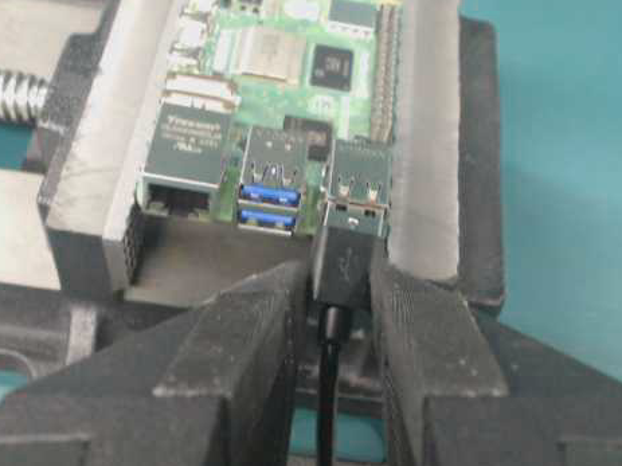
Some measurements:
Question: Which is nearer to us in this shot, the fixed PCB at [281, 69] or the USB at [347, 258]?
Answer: The USB.

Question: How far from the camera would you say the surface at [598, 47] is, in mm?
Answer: 355 mm.

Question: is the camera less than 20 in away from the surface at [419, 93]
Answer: Yep.

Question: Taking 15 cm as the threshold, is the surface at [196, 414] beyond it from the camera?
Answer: Nope.

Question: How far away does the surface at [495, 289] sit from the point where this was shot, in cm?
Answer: 20.3 cm.

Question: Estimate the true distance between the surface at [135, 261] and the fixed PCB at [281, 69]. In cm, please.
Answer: 6.1 cm.

